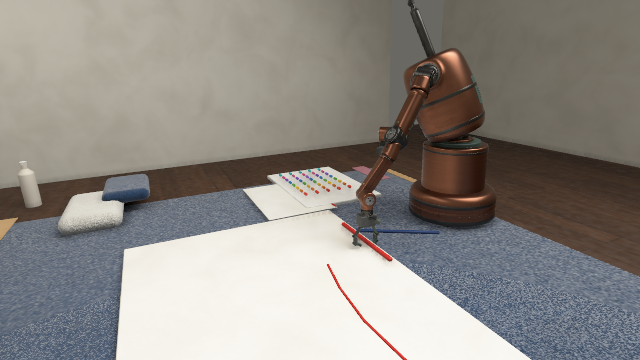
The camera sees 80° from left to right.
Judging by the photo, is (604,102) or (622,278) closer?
(622,278)

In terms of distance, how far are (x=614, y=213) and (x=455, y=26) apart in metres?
3.478

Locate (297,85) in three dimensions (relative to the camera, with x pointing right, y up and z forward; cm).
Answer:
(-24.5, 102.9, 418.5)

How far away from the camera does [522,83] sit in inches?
169.74

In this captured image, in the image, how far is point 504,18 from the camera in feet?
14.435

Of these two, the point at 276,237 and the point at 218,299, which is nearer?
the point at 218,299

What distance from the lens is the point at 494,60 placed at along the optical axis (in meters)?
4.605

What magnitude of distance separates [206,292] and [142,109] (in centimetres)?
257.1

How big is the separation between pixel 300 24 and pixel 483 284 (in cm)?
327.2

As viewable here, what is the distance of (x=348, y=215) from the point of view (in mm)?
2492

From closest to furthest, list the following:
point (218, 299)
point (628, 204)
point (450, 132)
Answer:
point (218, 299) < point (450, 132) < point (628, 204)

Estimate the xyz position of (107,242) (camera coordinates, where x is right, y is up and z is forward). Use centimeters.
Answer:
(-121.8, -35.8, 220.3)

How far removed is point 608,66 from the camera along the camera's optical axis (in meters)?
3.499

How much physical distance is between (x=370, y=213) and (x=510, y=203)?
1253 mm

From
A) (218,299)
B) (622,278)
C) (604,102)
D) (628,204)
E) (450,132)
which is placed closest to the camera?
(218,299)

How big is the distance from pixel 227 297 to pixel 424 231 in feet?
3.824

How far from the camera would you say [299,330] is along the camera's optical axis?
1.390m

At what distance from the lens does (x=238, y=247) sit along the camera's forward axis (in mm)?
2039

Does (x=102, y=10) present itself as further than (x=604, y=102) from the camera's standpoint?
No

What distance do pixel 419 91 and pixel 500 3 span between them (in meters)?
3.274

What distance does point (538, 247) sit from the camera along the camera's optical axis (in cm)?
200.1

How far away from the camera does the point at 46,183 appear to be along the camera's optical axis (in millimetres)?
3426

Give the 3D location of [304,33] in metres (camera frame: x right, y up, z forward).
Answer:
(-0.164, 1.552, 4.071)
